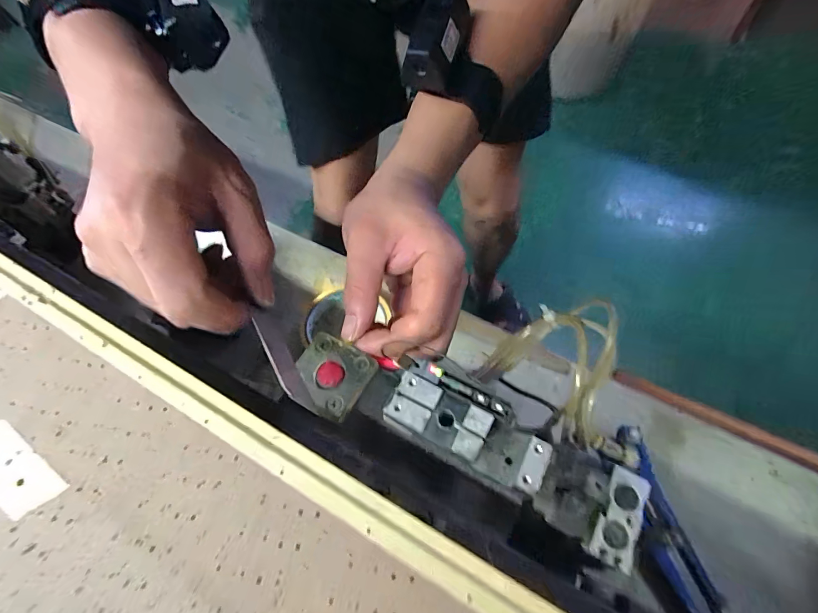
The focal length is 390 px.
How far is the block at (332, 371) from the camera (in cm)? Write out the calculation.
Opposite edges: (360, 350), (318, 414)
Physical span ~ 4.3 cm
Span in the image = sqrt((360 - 318)**2 + (414 - 350)**2) = 77 px
Distance from the camera = focal length * physical span / span in the image = 390 * 4.3 / 77 = 21.8 cm
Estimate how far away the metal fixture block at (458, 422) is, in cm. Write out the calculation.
Opposite edges: (399, 382), (547, 470)
Physical span ~ 8.6 cm
Span in the image = sqrt((547 - 399)**2 + (470 - 382)**2) = 172 px
Distance from the camera = focal length * physical span / span in the image = 390 * 8.6 / 172 = 19.5 cm
